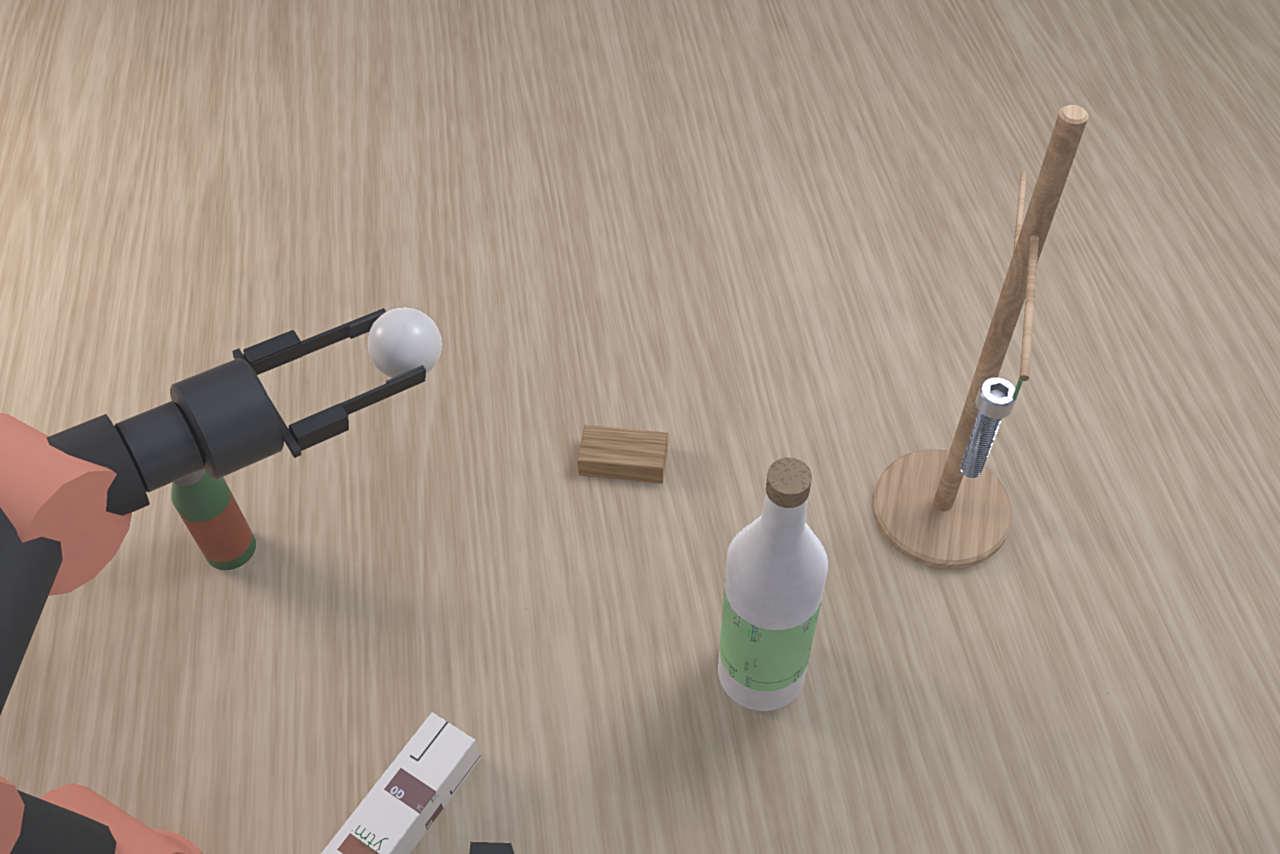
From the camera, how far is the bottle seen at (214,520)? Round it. 1.07m.
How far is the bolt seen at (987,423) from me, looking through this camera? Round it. 0.83m.
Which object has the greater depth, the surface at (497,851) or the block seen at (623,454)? The block seen at (623,454).
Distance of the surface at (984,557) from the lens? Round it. 1.11m.
